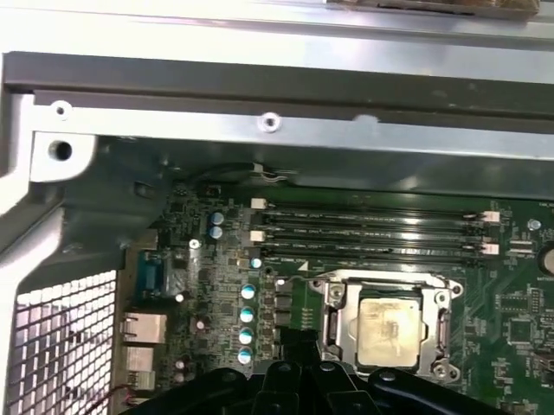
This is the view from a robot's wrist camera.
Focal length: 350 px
Question: Tell me the distance from the camera to the point at [406, 402]. In metres, please.
Answer: The camera is 0.101 m from the point at [406, 402].

Question: distance from camera to the point at [262, 174]? In metres, please.
Answer: Roughly 0.201 m.

Question: Of the point at [90, 361] and the point at [64, 86], which has the smaller depth?
Answer: The closer one is the point at [64, 86].

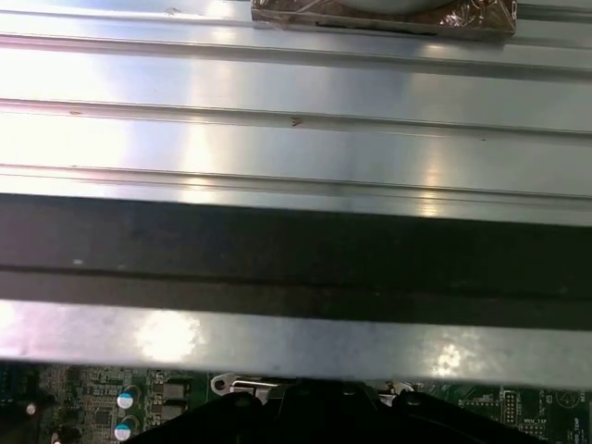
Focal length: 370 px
Question: Tell me the distance from the camera to the point at [434, 62]. In metres, please.
Answer: The camera is 0.227 m from the point at [434, 62].

Question: distance from camera to the point at [471, 158]? In metres, please.
Answer: Roughly 0.227 m.

